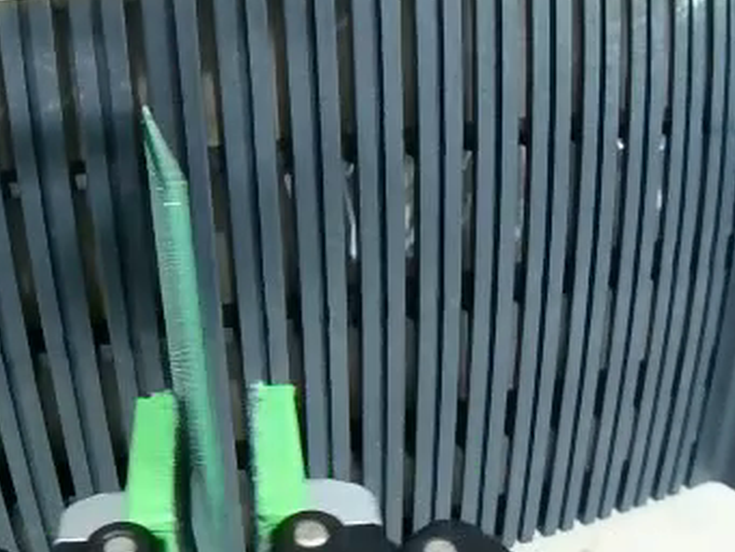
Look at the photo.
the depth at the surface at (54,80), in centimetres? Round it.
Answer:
15 centimetres
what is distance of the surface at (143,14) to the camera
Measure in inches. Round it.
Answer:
6 inches
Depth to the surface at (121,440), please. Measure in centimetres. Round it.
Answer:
19 centimetres
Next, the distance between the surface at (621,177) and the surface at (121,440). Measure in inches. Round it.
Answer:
6 inches
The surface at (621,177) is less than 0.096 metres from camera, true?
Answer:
no
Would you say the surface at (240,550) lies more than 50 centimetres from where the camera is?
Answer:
no
